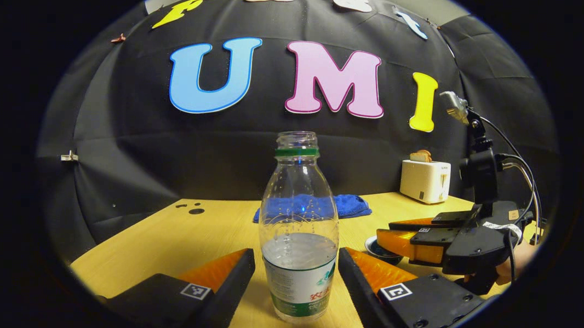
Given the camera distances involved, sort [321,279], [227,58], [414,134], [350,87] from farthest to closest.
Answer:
[414,134], [350,87], [227,58], [321,279]

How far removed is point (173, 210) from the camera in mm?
486

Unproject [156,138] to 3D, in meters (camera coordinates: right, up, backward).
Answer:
(-0.481, 0.110, -0.487)

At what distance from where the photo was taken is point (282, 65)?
477mm

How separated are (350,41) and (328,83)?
0.250 meters

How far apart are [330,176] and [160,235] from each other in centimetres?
56.6

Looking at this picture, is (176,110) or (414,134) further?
(414,134)

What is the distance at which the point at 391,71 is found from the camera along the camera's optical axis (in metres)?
0.525

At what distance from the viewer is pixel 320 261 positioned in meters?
0.106

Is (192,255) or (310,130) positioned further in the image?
(310,130)

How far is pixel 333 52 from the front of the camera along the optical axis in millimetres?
486

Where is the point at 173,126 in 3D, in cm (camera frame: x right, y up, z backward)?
(-39.6, 14.7, -48.4)

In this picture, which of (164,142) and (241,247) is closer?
(241,247)

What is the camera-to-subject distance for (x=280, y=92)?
1.636 feet

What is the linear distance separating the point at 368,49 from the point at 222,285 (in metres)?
0.794

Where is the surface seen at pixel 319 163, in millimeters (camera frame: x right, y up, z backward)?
(92, 2, -588)

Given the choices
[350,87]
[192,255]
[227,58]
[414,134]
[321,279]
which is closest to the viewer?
[321,279]

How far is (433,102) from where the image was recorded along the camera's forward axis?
1.848ft

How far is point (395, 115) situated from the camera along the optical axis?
1.887ft

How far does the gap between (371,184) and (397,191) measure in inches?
6.31

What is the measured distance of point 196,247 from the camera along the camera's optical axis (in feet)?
0.973

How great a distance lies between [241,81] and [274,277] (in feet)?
1.772

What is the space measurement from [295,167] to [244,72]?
495 millimetres
